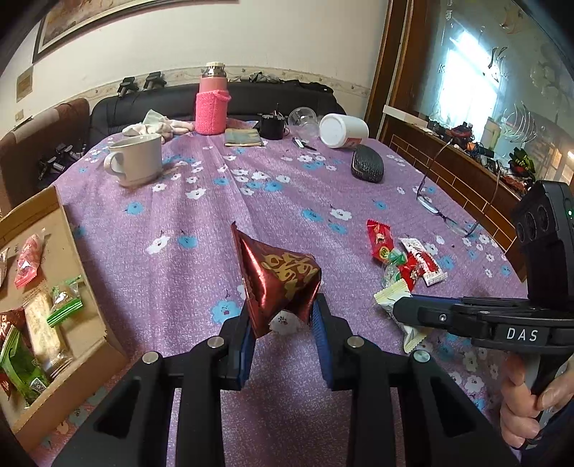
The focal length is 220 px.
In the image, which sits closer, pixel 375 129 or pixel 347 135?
pixel 347 135

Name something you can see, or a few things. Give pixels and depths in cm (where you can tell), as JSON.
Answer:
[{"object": "cardboard box", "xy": [81, 334]}, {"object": "dark red foil packet", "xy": [278, 284], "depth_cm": 9.5}]

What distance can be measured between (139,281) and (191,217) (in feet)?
0.311

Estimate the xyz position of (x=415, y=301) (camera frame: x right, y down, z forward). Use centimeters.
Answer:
(9.2, 4.2, 13.1)

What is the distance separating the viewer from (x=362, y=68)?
1360 millimetres

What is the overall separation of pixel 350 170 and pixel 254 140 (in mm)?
216

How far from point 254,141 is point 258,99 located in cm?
107.6

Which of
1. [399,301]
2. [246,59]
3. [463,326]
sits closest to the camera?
[463,326]

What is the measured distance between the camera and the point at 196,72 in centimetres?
113.8

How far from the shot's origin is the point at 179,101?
107.1 cm

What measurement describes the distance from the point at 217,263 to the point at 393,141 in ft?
4.690

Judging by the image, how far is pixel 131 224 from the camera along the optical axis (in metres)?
0.208

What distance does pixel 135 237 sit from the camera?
0.639 feet

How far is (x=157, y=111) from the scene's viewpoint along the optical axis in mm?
1051

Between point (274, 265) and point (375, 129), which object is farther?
point (375, 129)

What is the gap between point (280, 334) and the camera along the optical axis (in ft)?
0.488

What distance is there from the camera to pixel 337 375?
6.6cm

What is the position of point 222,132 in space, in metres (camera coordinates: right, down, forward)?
(-0.155, -0.271, 0.485)
